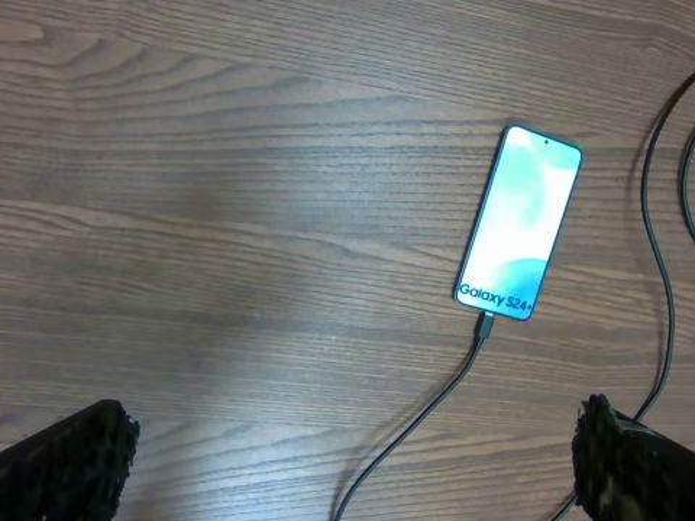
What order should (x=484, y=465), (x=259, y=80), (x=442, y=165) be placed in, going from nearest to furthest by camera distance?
(x=259, y=80)
(x=442, y=165)
(x=484, y=465)

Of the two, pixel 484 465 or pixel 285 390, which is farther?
pixel 484 465

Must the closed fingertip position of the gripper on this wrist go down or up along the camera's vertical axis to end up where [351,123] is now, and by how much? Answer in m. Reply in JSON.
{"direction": "up", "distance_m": 0.143}

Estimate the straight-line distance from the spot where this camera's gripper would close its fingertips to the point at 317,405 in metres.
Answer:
0.318

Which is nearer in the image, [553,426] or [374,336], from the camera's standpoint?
[374,336]

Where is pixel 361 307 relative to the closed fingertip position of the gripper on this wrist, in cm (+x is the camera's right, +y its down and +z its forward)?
(1.0, 0.6, 29.9)

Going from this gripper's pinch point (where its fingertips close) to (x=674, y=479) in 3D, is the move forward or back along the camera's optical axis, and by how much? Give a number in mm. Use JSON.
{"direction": "back", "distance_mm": 27}

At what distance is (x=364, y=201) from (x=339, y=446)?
0.211 metres

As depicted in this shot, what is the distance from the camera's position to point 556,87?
398 millimetres

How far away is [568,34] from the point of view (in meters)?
0.394

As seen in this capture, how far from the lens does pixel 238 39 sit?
354 millimetres

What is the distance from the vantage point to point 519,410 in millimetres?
431

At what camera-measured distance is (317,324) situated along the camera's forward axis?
390 mm

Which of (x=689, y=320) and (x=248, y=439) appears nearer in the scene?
(x=248, y=439)

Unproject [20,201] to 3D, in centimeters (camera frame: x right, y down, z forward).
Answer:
(-23.6, -4.2, 34.5)

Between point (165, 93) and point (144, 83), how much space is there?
0.65 inches

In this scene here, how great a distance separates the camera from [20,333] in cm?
35.6

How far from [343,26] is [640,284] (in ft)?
1.161

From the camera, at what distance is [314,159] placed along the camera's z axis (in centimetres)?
37.4

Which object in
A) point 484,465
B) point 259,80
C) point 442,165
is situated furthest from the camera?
point 484,465

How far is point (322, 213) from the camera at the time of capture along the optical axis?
0.380 meters

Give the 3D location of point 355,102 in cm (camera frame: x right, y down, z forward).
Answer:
(0.7, -12.6, 37.3)

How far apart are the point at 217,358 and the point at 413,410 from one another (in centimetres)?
17.4

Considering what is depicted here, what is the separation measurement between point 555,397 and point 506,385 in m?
0.053

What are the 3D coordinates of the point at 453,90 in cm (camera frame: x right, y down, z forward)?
(8.8, -14.0, 38.4)

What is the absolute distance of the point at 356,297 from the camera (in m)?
0.393

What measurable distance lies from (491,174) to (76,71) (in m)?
0.326
